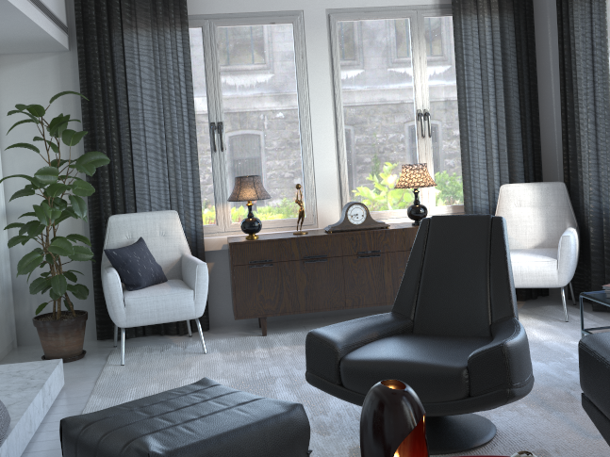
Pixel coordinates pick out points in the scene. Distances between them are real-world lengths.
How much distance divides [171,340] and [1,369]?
1290 millimetres

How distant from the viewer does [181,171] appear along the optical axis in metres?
5.43

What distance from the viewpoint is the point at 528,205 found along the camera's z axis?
18.2 ft

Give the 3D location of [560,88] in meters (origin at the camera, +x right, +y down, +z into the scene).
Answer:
(1.72, -0.94, 5.53)

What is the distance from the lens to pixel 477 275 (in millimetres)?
3445

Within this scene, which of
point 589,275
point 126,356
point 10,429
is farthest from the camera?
point 589,275

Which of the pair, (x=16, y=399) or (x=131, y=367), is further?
(x=131, y=367)

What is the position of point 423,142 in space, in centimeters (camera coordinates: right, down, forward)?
(82, -59, 574)

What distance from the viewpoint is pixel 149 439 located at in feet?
7.68

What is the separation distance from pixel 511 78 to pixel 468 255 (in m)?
2.53

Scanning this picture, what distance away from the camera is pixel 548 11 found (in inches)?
228

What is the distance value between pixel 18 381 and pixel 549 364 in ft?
8.40

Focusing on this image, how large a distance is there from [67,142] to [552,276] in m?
2.96

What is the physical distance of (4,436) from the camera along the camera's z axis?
125 inches

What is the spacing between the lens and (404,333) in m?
3.51

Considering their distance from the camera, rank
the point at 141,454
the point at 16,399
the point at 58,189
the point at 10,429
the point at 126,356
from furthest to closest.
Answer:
the point at 126,356, the point at 58,189, the point at 16,399, the point at 10,429, the point at 141,454

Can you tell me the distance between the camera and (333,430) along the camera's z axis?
3.42 meters

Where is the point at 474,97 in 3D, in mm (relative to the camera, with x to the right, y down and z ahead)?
(1155, -892, 5623)

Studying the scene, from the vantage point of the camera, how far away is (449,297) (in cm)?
349

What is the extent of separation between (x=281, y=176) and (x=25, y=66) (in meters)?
1.80

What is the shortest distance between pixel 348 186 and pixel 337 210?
182 mm

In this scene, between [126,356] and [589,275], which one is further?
[589,275]

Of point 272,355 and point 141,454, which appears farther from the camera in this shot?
point 272,355
